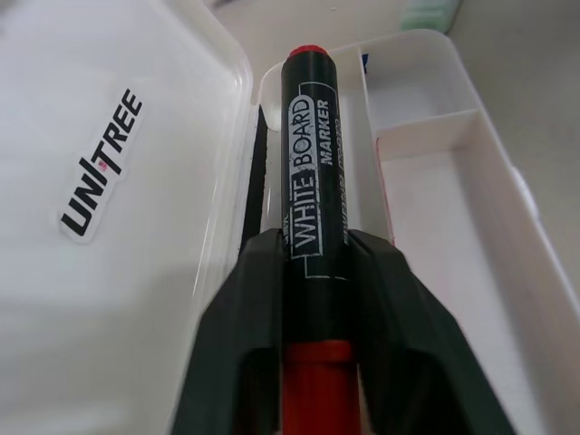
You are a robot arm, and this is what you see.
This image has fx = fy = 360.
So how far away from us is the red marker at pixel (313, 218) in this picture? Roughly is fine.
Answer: 9cm
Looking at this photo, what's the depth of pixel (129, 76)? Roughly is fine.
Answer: 11cm
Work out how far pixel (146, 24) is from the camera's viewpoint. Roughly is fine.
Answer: 12cm
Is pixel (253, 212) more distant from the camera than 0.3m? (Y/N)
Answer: N
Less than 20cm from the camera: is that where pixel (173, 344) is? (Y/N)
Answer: Y
